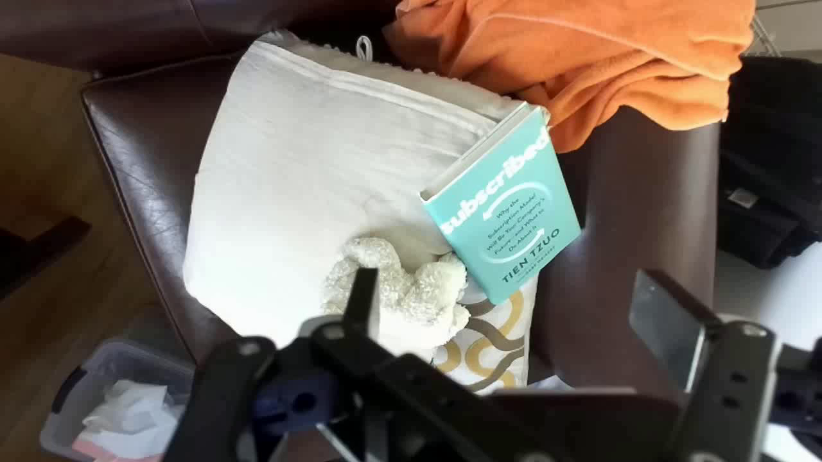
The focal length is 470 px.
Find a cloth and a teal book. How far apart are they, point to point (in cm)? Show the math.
Cloth: pixel (589, 56), depth ~ 54.8 cm
Teal book: pixel (495, 201), depth ~ 53.4 cm
Offset in the image plane ~ 20.2 cm
Depth offset = 54.8 - 53.4 = 1.4 cm
Total distance = sqrt(offset in the image plane**2 + depth offset**2) = sqrt(20.2**2 + 1.4**2) = 20.2 cm
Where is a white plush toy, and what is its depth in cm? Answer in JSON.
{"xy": [424, 316], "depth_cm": 49.4}
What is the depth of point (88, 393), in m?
1.01
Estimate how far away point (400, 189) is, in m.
0.55
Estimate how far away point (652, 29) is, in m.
0.53
